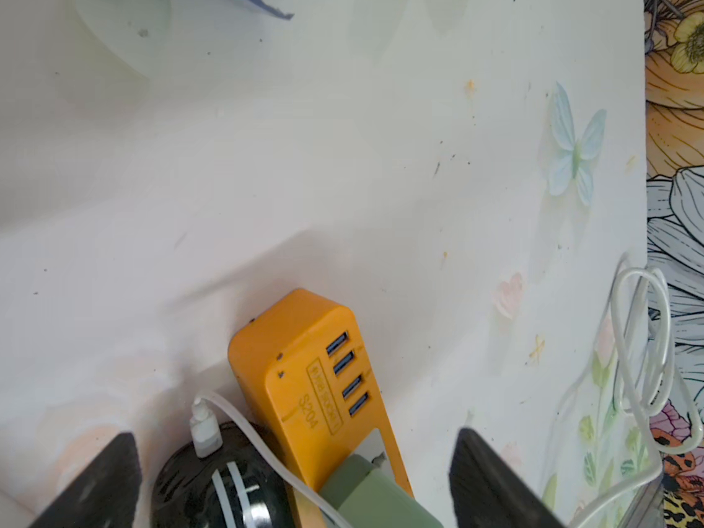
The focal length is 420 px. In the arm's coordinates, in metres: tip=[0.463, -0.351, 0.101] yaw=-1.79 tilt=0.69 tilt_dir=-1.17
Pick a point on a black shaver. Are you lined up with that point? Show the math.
Black shaver: at (227, 519)
Where the gripper would land if lowered vertically: (177, 338)
Gap right in the picture ≈ 0.008 m
Gap up in the picture ≈ -0.060 m
Picture right, in the arm's axes = (cos(yaw), sin(yaw)) = (cos(-1.79), sin(-1.79)) = (-0.217, -0.976)
Picture up, in the arm's axes = (-sin(yaw), cos(yaw)) = (0.976, -0.217)
Move = gap right · picture right + gap up · picture up = 0.008 · (-0.217, -0.976) + (-0.060) · (0.976, -0.217) = (-0.060, 0.005) m
Goal = tip + move = (0.463, -0.351) + (-0.060, 0.005) = (0.403, -0.346) m
Distance to move = √((-0.060)² + 0.005²) = 0.060 m
Lined up (within 0.02 m)? 0.060 ≥ 0.02, so no
